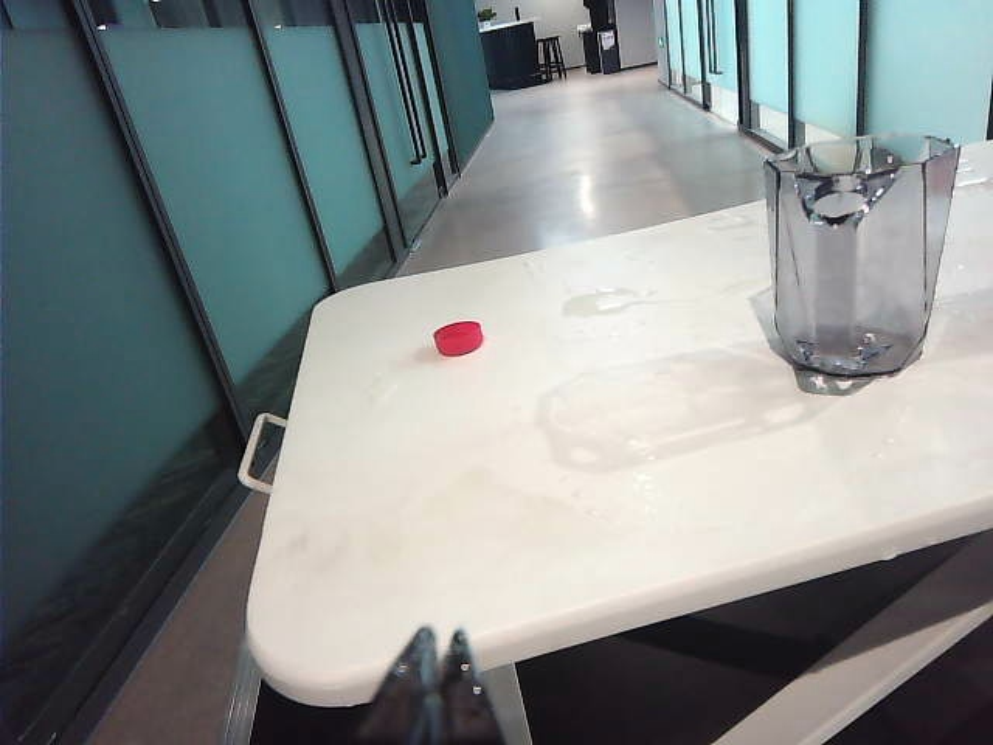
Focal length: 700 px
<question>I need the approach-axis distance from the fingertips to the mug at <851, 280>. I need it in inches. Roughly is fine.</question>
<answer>9in in the pointing direction.</answer>
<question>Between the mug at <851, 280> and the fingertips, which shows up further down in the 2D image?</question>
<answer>The fingertips are further down in the 2D image.</answer>
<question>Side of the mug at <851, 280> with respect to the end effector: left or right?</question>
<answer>Pretty sure it's right.</answer>
